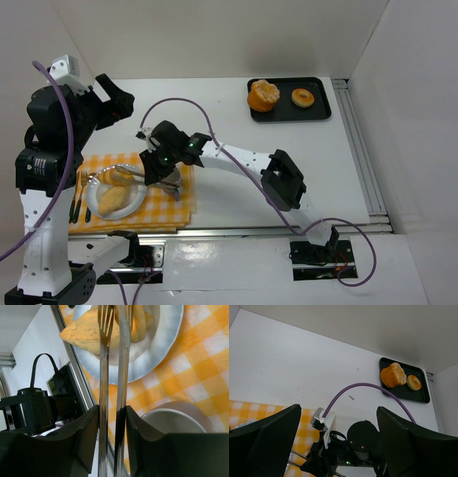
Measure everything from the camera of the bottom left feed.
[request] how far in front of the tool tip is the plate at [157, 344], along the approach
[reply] About 99 mm
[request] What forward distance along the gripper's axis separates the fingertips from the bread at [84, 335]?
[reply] About 140 mm
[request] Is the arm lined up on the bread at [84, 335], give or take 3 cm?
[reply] No
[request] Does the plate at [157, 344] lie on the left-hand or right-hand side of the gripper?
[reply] Right
